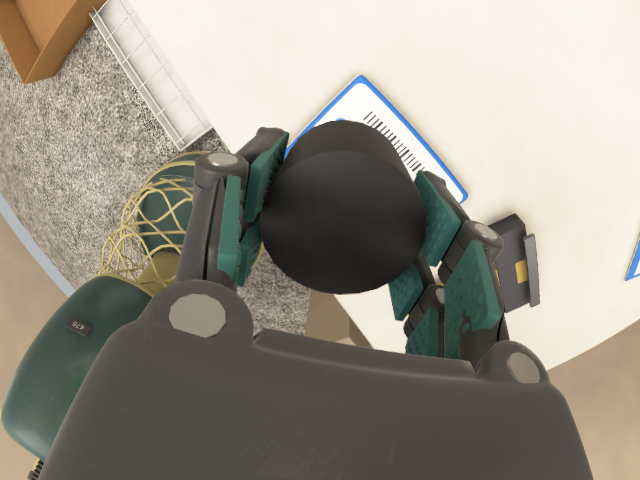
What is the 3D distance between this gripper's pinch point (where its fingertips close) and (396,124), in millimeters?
259

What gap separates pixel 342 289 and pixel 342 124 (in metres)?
0.069

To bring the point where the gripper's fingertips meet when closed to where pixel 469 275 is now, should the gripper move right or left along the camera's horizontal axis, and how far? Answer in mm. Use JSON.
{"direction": "right", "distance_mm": 32}

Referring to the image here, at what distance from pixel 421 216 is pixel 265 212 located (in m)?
0.054

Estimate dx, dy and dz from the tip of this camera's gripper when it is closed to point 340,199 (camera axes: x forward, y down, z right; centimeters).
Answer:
(-3.1, -0.3, -0.2)

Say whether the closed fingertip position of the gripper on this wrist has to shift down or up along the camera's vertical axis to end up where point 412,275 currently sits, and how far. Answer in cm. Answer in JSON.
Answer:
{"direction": "down", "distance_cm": 2.4}

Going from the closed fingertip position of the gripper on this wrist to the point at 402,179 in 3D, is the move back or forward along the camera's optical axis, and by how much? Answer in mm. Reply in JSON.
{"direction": "back", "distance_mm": 34}

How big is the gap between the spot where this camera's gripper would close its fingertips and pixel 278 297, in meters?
1.453

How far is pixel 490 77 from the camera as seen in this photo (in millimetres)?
302

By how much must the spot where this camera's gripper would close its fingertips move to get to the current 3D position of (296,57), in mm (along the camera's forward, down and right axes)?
(186, -203, -36)

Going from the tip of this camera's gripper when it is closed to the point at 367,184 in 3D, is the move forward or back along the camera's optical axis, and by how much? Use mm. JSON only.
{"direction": "back", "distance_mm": 35}

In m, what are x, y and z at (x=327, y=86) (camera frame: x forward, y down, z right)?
(0.333, -0.182, 0.009)

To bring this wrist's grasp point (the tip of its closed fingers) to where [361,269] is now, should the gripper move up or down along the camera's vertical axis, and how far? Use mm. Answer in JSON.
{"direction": "down", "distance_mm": 21}

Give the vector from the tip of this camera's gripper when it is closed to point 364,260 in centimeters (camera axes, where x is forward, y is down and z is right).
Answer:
(-1.8, 1.8, 0.8)

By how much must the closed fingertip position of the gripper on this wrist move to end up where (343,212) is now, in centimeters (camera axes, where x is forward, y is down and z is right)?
(-2.9, 0.1, -0.1)

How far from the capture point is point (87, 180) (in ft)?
4.014

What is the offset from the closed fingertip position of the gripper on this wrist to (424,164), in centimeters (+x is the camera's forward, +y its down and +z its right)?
(23.4, -8.5, 12.3)

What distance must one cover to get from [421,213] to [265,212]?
5.4cm

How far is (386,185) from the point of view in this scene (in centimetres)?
9.4

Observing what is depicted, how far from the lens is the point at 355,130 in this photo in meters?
0.117
